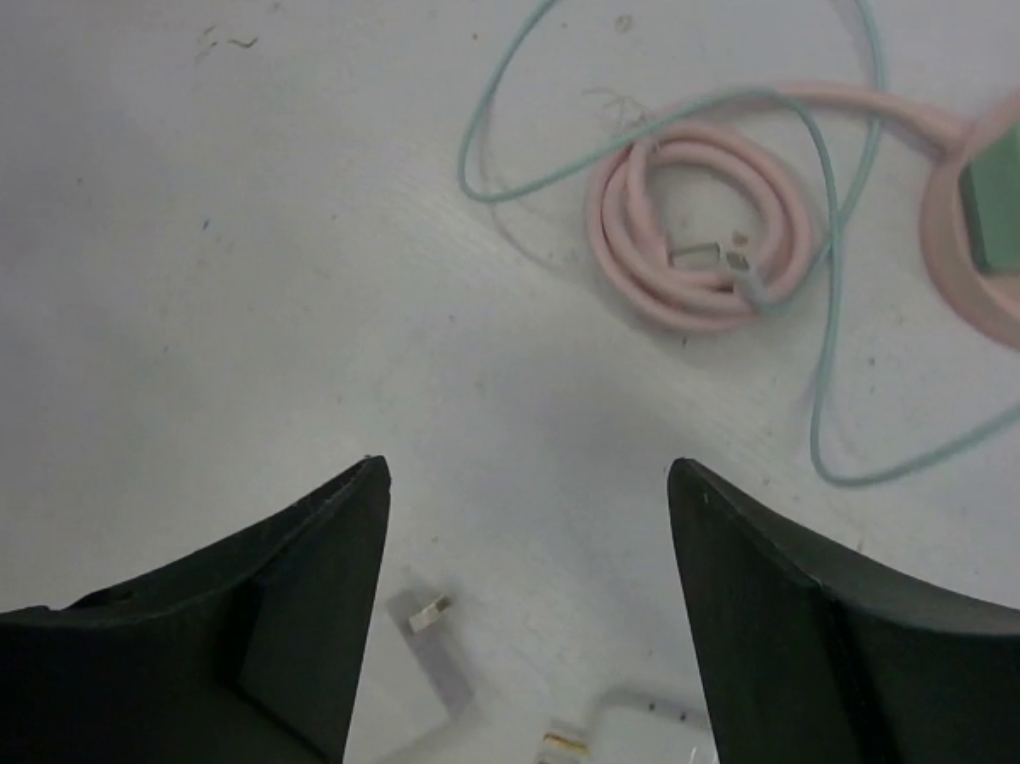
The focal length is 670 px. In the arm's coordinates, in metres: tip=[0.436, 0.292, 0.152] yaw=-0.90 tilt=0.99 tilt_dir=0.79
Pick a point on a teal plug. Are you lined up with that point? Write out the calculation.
Teal plug: pixel (1015, 183)
Where the gripper would land, going straight down: (586, 468)
Offset right in the image ≈ 0.137 m
Offset up in the image ≈ 0.085 m
Image right, in the arm's axes = (cos(yaw), sin(yaw)) = (cos(-0.90), sin(-0.90)) = (0.622, -0.783)
Image up, in the arm's axes = (-sin(yaw), cos(yaw)) = (0.783, 0.622)
Move = offset right · image right + offset up · image up = 0.137 · (0.622, -0.783) + 0.085 · (0.783, 0.622) = (0.152, -0.054) m
Goal = tip + move = (0.436, 0.292) + (0.152, -0.054) = (0.588, 0.238) m
Length of the move = √(0.152² + (-0.054)²) = 0.161 m
Lined up (within 0.02 m)? 0.161 ≥ 0.02, so no
